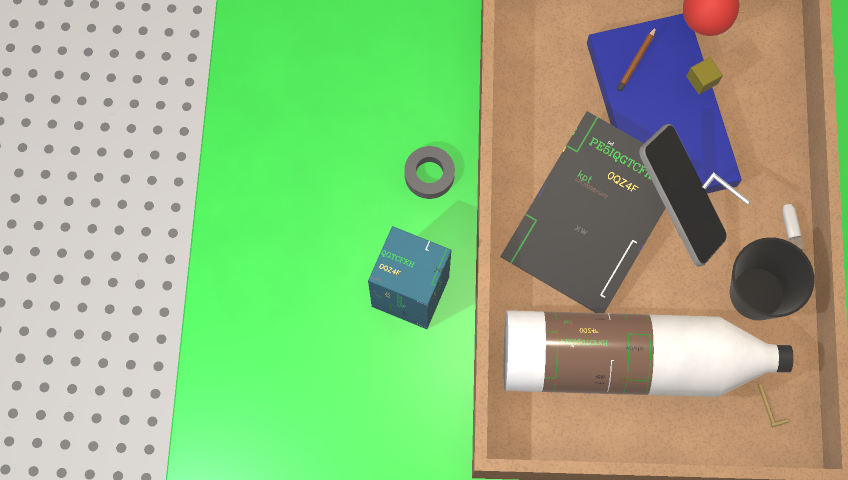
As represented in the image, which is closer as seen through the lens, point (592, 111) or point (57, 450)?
point (592, 111)

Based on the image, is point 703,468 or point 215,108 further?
point 215,108

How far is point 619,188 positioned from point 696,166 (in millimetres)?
97

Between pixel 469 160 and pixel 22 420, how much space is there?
99.1 centimetres

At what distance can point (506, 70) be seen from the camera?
1708 millimetres

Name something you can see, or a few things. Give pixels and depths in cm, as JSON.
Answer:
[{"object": "phone", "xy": [683, 194], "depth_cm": 159.6}, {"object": "hex key", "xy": [726, 186], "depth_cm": 161.1}]

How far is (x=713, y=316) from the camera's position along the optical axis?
1570 mm

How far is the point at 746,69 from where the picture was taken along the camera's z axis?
1709mm

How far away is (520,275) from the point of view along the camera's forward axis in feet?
5.381

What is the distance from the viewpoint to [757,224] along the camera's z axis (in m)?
1.657

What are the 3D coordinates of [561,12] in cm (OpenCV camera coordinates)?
(16.6, -27.4, 172.9)

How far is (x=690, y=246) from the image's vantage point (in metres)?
1.587

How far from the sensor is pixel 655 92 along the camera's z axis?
1673mm

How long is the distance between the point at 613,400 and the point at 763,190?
0.307 m

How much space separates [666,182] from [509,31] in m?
0.287

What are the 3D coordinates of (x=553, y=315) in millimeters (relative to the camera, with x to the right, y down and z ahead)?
(140, 82, 1555)

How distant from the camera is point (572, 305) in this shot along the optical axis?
1.631m

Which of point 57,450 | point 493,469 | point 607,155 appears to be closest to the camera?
point 493,469
